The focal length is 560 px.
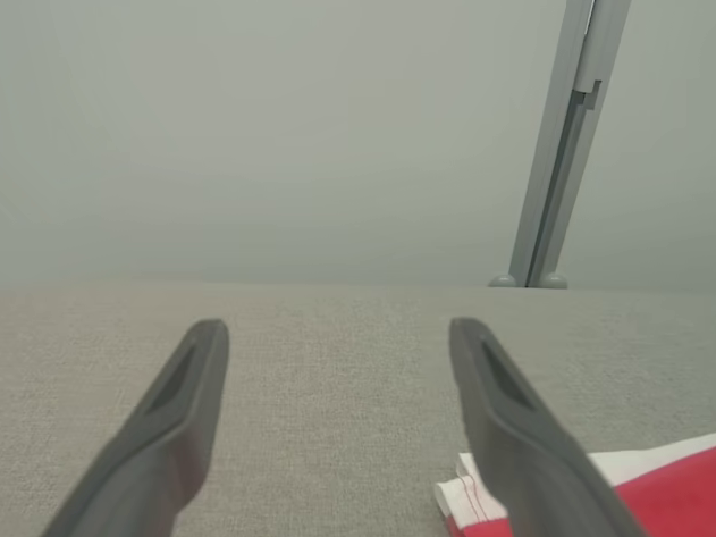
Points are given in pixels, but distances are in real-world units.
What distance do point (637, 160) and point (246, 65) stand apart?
0.420 metres

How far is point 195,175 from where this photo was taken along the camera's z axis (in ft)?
1.894

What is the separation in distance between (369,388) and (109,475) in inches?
10.79

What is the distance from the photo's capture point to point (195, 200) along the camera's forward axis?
59.2 cm

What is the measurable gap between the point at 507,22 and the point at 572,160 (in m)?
0.161

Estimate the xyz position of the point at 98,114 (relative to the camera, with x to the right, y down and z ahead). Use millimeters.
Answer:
(-260, -154, 547)

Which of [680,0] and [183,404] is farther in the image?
[680,0]

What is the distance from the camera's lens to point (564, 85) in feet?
1.836

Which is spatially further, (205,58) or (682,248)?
(682,248)

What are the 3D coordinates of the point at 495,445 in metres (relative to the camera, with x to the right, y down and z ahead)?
(0.020, 0.026, 0.082)

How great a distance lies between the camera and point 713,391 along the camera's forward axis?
349 mm

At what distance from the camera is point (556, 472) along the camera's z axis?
73mm

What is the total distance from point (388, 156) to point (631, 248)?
1.008 ft

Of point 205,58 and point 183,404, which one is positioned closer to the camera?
point 183,404

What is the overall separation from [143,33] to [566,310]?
44.8 centimetres

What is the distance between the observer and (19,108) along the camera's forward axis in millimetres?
547

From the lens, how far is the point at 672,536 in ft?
0.749

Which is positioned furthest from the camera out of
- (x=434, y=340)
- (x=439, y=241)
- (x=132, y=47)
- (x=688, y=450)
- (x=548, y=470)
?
(x=439, y=241)

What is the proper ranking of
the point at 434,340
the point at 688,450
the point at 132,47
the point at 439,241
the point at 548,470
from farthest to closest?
1. the point at 439,241
2. the point at 132,47
3. the point at 434,340
4. the point at 688,450
5. the point at 548,470

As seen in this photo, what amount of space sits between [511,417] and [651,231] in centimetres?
64.6

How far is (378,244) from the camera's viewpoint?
0.643m

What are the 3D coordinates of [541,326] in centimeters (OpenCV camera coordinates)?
(13.5, 4.3, 41.4)

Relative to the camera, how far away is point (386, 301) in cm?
44.1
